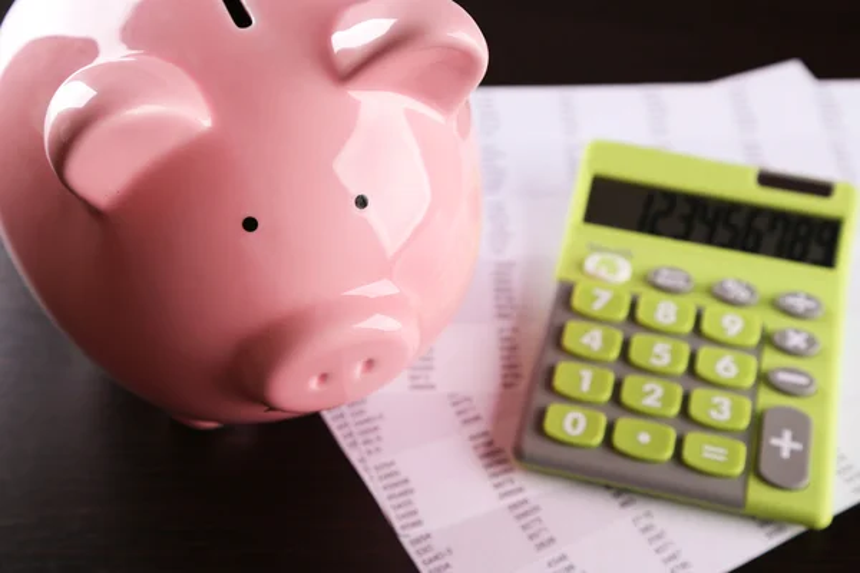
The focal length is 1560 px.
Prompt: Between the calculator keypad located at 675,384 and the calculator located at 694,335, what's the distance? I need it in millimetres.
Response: 23

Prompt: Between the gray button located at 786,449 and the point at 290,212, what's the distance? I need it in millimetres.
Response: 171

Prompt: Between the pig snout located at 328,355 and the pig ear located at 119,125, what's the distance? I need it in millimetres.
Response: 78

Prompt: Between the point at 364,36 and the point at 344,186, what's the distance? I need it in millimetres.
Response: 37

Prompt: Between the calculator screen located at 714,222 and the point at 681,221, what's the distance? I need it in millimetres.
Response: 11

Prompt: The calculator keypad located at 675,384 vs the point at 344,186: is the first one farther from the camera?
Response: yes

